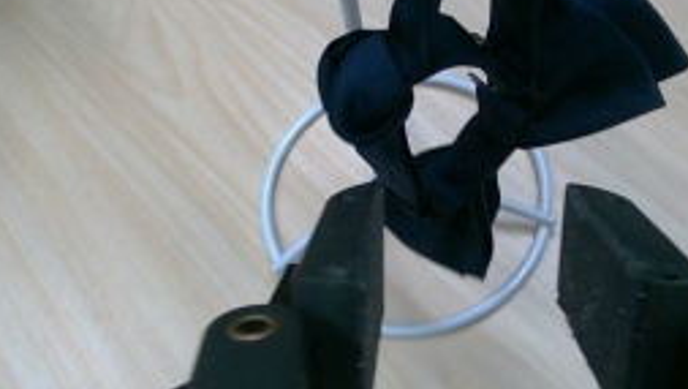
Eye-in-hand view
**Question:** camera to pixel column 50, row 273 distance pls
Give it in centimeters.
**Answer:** Around 29.2 cm

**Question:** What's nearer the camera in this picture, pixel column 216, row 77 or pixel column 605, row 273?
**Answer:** Pixel column 605, row 273

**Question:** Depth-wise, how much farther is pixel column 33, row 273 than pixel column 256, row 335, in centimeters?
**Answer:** Around 22.4 cm

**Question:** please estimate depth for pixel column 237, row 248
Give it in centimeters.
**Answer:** Around 28.1 cm

